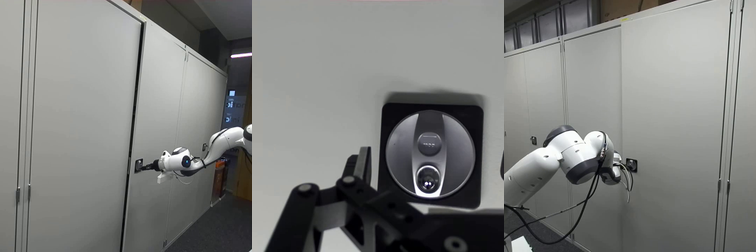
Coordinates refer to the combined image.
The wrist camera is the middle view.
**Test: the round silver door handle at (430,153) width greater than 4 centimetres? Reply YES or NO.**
YES

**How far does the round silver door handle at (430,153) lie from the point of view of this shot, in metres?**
0.204 metres

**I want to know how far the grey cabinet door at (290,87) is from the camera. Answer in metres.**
0.246 metres

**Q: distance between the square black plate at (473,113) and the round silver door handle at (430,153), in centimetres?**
5.4 centimetres

